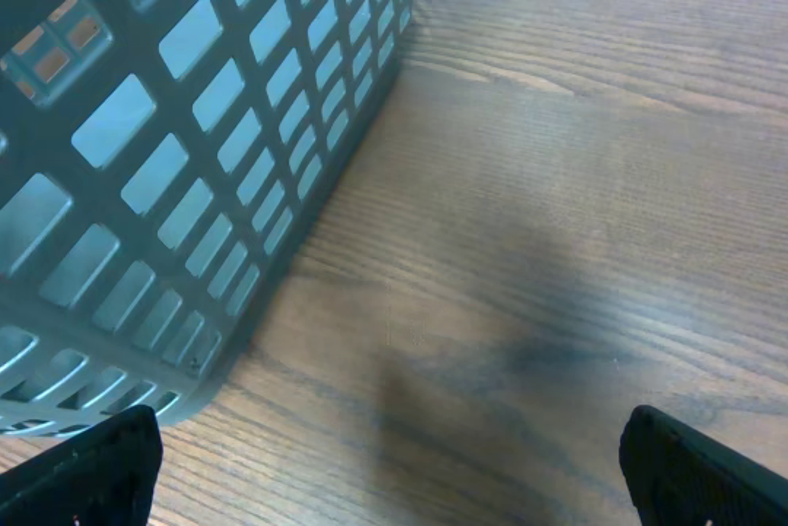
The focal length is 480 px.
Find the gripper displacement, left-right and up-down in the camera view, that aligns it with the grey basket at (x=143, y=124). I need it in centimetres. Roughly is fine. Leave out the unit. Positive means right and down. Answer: -7, -5
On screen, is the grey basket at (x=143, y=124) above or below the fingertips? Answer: above
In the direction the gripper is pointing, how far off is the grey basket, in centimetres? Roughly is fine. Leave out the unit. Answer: 7
